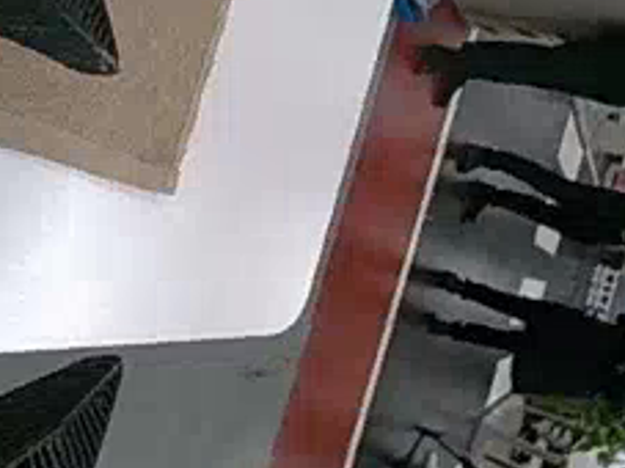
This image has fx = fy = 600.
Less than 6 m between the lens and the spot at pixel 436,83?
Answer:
Yep.
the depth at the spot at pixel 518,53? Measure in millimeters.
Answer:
2525 mm.
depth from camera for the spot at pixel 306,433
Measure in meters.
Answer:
2.643 m.
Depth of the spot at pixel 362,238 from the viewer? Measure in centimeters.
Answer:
260.6 cm.
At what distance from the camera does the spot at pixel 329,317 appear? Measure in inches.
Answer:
99.2 in.
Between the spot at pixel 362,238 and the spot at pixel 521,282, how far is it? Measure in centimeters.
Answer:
402.6 cm.
